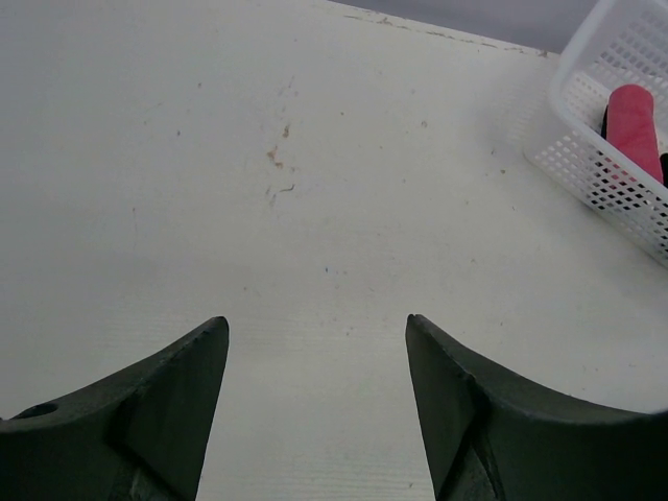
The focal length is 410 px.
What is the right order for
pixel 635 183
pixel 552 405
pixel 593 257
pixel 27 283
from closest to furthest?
pixel 552 405 < pixel 27 283 < pixel 635 183 < pixel 593 257

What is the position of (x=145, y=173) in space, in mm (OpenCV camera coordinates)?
(-183, -75, 380)

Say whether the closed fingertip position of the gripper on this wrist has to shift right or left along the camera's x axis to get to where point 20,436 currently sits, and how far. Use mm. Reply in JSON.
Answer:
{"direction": "left", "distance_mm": 31}

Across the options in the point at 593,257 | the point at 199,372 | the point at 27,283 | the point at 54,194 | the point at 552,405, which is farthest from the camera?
the point at 593,257

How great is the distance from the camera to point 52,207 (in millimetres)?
353

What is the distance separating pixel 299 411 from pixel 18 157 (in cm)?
33.6

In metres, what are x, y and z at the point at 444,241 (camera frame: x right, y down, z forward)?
(0.108, -0.013, 0.427)

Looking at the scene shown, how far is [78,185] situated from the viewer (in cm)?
36.3

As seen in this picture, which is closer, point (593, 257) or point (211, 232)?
point (211, 232)

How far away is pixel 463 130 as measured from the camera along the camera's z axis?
18.89 inches

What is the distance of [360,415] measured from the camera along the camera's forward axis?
1.163ft

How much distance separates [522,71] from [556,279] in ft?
0.93

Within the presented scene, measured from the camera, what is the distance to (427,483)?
350 millimetres

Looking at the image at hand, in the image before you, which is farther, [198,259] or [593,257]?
[593,257]

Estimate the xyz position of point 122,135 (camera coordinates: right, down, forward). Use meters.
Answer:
(-0.209, -0.114, 0.387)

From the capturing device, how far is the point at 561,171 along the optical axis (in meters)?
0.46

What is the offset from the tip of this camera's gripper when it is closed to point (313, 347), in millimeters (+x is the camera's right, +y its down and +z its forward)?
(-16, 59, 216)

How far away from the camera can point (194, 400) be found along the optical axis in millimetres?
110

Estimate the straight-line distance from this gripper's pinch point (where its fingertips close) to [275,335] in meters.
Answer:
0.22

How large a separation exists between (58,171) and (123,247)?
95 mm

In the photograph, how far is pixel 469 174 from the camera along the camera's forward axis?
0.46 metres

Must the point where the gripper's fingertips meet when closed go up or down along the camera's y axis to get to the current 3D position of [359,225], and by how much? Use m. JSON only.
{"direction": "up", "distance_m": 0.053}

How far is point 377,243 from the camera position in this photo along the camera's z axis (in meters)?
0.41

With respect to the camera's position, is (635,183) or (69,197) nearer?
(69,197)

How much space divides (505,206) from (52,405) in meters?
0.46

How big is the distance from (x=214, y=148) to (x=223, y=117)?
3.9cm

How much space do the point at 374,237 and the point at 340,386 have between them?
14.8 centimetres
